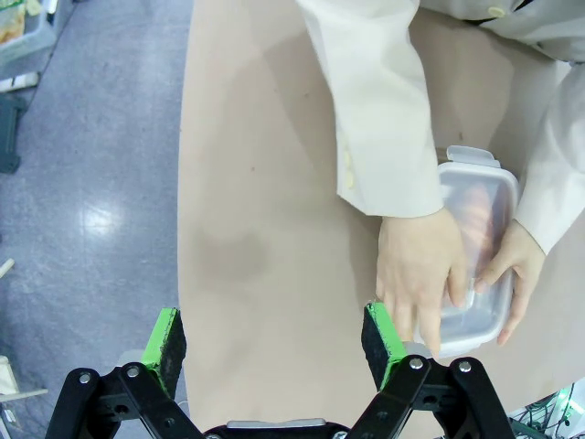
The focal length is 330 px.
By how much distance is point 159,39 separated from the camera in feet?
3.55

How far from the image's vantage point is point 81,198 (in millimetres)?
1124

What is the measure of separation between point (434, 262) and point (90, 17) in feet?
5.05

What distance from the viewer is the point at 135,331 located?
3.909ft

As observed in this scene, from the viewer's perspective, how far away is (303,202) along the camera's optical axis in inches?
13.21

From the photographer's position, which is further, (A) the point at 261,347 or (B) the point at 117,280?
(B) the point at 117,280

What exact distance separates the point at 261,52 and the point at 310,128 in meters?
0.10

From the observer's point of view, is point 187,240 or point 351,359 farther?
point 351,359

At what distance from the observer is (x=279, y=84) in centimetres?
32.1

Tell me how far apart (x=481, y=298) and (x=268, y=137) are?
31.8 cm

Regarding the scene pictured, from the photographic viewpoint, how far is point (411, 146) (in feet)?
0.79

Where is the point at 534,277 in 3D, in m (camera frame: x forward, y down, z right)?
(0.292, 0.056, 0.275)

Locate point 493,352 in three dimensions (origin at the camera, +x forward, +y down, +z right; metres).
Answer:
(0.380, 0.177, 0.292)

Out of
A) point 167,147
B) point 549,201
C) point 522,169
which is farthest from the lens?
point 167,147

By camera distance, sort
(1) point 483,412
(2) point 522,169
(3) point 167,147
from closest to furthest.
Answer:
(1) point 483,412 → (2) point 522,169 → (3) point 167,147

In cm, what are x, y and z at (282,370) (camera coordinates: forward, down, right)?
(35.2, 16.3, -0.3)

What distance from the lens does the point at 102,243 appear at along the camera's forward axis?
3.777ft

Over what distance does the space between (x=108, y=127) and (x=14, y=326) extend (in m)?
1.05

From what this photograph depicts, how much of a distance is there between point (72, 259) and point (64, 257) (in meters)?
0.04

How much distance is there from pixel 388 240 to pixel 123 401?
0.825 feet

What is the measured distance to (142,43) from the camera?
3.530 ft

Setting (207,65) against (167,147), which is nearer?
(207,65)

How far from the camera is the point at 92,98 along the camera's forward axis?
1083mm
